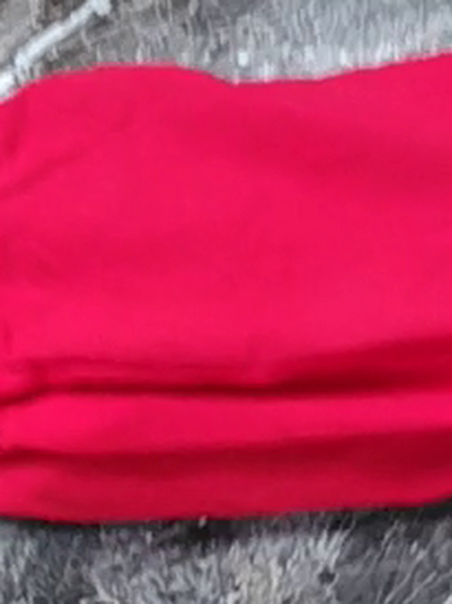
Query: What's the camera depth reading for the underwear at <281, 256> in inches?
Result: 5.4
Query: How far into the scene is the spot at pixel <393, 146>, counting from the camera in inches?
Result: 5.5
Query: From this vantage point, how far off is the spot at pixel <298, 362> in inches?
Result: 5.1
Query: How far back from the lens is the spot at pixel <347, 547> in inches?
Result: 5.7
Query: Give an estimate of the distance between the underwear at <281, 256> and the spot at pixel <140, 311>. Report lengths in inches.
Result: 1.1
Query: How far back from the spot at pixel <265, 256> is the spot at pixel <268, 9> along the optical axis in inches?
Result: 2.1
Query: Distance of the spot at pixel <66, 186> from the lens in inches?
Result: 5.8
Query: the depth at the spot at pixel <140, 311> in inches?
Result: 5.4
